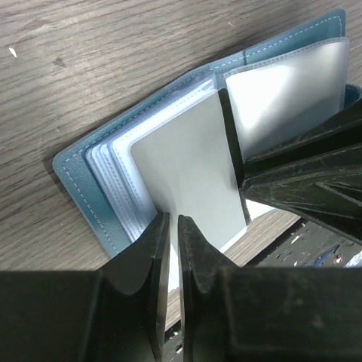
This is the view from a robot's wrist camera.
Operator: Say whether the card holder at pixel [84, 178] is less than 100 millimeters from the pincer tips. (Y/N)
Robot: Y
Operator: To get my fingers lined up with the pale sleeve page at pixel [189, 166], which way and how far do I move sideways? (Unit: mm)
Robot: 9 right
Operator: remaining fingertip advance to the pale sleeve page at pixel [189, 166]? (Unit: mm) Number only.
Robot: 21
